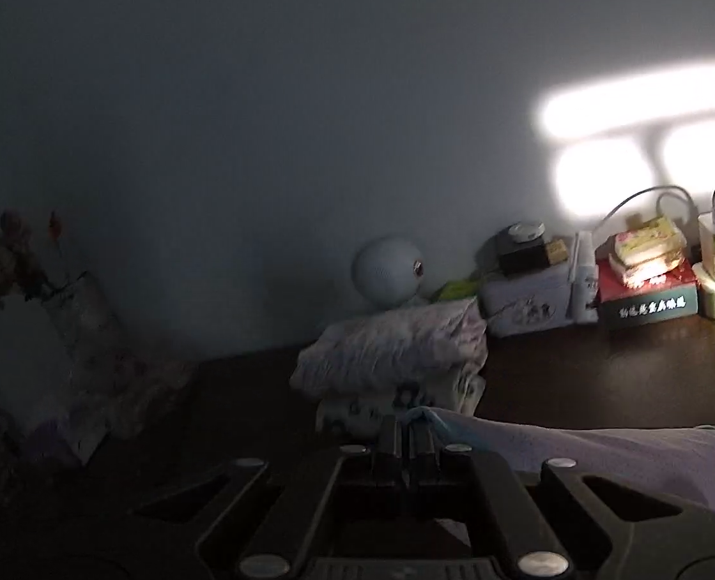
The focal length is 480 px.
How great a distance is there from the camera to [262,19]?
1.676 feet

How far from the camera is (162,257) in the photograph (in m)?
0.739

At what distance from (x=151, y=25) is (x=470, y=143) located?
1.573 feet

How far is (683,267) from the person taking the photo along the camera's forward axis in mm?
382

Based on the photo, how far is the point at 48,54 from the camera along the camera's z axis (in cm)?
64.4

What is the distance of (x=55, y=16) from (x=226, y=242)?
1.776 feet

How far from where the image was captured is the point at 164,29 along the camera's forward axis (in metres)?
0.559

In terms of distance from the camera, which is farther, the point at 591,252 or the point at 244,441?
the point at 244,441

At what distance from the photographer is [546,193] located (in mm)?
489

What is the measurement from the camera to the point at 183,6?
53.5 centimetres

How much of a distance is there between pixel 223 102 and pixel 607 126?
1.528 ft

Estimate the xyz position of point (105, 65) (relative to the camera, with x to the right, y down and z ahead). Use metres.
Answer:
(-0.404, -0.354, 0.615)

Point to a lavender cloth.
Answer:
(617,448)

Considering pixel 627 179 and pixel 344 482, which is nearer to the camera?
pixel 344 482

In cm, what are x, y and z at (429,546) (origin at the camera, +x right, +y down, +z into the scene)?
(4.5, 17.4, 28.7)

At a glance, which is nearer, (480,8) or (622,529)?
(622,529)

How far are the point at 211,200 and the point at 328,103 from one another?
0.229 meters

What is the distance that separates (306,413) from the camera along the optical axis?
516 millimetres
